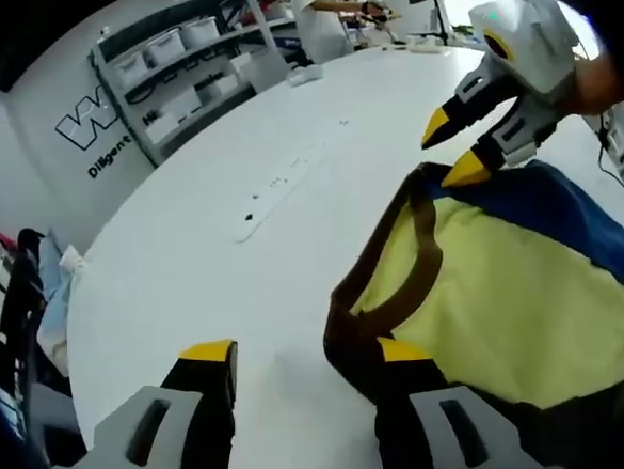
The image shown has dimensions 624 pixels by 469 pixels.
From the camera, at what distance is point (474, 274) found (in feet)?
0.435

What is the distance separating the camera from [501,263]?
12.8cm

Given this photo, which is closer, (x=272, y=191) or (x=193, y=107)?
(x=272, y=191)

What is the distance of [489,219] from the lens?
0.502ft

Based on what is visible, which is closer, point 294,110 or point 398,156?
point 398,156

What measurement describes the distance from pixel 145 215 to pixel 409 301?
498 mm

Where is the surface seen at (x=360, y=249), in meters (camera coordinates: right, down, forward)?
(0.039, 0.012, 0.182)

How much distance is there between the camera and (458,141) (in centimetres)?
23.7

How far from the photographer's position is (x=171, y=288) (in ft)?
0.728

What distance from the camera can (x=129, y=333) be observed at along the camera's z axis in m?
0.196

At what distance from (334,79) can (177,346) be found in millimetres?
776

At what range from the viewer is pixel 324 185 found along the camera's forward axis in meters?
0.250

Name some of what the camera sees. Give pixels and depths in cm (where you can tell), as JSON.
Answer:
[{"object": "yellow garment", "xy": [498, 294], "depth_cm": 11.6}, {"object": "white power strip", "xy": [285, 182], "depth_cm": 27.9}, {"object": "white table", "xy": [201, 272], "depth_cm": 22.2}, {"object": "person", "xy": [322, 11]}, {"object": "brown band", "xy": [418, 240]}]

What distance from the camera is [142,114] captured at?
1.507 metres

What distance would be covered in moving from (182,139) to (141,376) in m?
2.295

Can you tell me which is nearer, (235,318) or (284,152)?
(235,318)

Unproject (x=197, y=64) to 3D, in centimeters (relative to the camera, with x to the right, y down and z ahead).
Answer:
(-123.7, -186.2, 171.9)

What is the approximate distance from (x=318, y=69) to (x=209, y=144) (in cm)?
49.3
